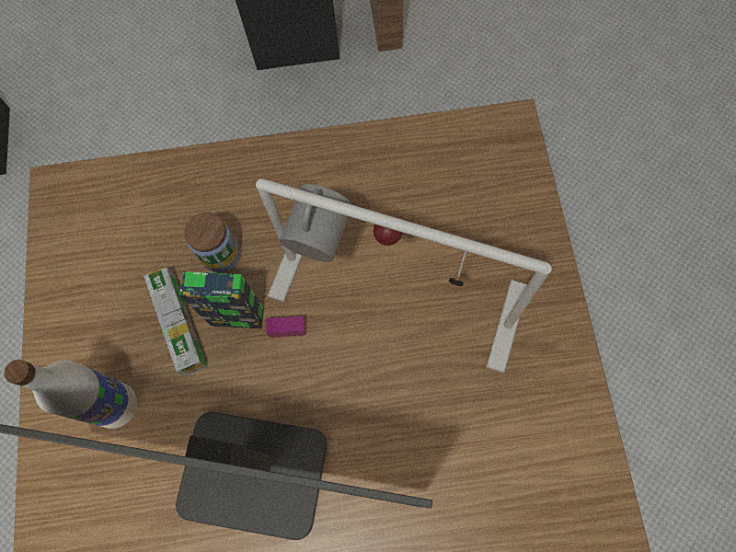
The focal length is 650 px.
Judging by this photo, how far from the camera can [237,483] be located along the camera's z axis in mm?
1024

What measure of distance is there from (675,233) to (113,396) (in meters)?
1.785

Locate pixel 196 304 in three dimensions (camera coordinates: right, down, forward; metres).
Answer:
(-0.263, 0.043, 0.991)

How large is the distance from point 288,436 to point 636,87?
1.859 meters

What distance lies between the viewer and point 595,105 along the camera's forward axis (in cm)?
224.3

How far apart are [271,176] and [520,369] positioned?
1.870ft

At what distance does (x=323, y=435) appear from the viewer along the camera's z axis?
3.428 ft

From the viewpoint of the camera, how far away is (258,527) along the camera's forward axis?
1001 millimetres

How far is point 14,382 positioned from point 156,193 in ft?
1.660

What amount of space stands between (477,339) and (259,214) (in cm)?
45.2

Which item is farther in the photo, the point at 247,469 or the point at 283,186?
the point at 283,186

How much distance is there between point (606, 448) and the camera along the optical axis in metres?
1.032

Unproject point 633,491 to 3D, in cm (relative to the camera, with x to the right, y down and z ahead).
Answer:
(41.4, 33.7, 100.9)

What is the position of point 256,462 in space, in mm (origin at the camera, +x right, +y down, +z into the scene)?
(-159, 265, 920)

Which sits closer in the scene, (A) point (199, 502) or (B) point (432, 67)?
(A) point (199, 502)

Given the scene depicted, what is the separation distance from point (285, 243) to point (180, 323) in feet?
0.875

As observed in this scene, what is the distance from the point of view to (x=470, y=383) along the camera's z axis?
107.3 cm

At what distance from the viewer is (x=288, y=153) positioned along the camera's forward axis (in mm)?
1228

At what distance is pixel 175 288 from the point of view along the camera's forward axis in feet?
3.639

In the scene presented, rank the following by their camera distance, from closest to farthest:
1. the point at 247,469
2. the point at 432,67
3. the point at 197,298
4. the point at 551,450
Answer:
the point at 247,469, the point at 197,298, the point at 551,450, the point at 432,67

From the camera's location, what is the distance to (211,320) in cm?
108.3

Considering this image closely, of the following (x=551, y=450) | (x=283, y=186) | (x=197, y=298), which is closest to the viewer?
(x=283, y=186)

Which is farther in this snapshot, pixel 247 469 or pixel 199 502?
pixel 199 502
